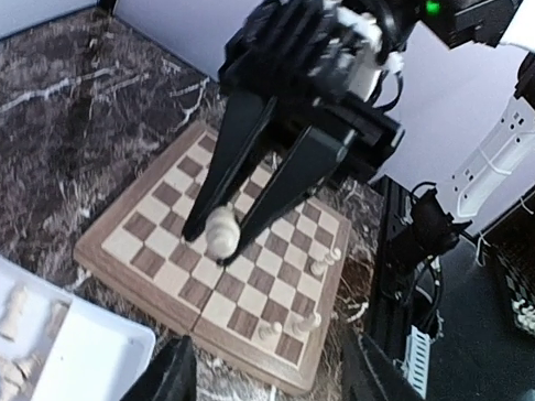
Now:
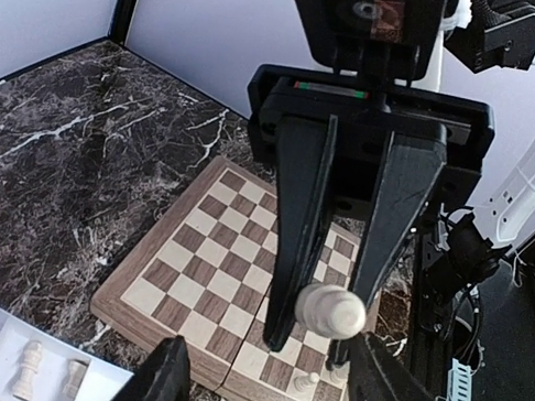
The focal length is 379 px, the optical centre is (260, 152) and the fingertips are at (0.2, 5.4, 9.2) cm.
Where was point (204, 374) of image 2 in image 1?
[175, 318]
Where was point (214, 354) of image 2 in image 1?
[185, 301]
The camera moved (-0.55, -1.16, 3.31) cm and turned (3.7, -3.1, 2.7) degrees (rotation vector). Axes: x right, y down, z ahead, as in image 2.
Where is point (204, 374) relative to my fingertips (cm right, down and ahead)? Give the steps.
Match in image 1: (175, 318)
Lens distortion: too large to triangulate
Depth by eye ≈ 29.7 cm
Right of the camera ≈ -5.0 cm
Down from the camera ≈ 19.8 cm
Offset = (right, down, depth) - fingertips = (-5.0, 19.8, 29.7) - (0.2, 5.4, 9.2) = (-5.2, 14.4, 20.5) cm
Between the fingers? no
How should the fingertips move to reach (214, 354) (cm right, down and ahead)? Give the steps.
Match in image 1: (185, 301)
Lens distortion: too large to triangulate
Depth by eye ≈ 31.5 cm
Right of the camera ≈ -4.3 cm
Down from the camera ≈ 18.6 cm
Offset = (right, down, depth) - fingertips = (-4.3, 18.6, 31.5) - (0.2, 5.4, 9.2) = (-4.5, 13.2, 22.3) cm
Between the fingers? no
